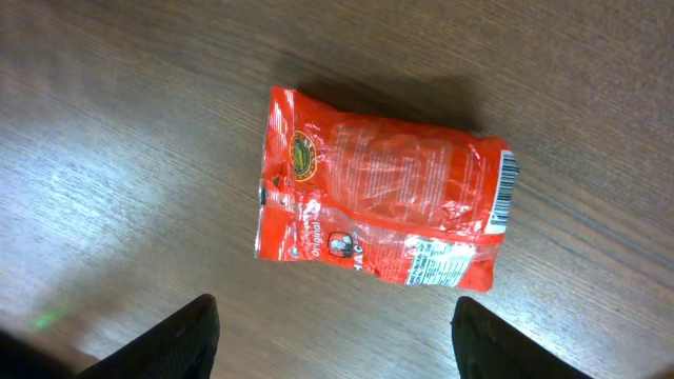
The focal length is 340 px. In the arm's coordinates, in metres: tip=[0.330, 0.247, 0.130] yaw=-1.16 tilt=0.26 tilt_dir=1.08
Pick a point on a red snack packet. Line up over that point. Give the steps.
Red snack packet: at (387, 190)
Going straight down, the gripper lands at: (362, 216)
Error right in the image ~ 0.012 m
Error up in the image ~ 0.015 m
Image right, in the arm's axes = (cos(yaw), sin(yaw)) = (cos(-1.16), sin(-1.16)) = (0.399, -0.917)
Image up, in the arm's axes = (-sin(yaw), cos(yaw)) = (0.917, 0.399)
Move = error right * image right + error up * image up = 0.012 * (0.399, -0.917) + 0.015 * (0.917, 0.399) = (0.019, -0.005) m
New position = tip + move = (0.330, 0.247) + (0.019, -0.005) = (0.349, 0.242) m
Distance to move = sqrt(0.019**2 + (-0.005)**2) = 0.01965 m
Already lined up (within 0.02 m)? 0.01965 < 0.02, so yes
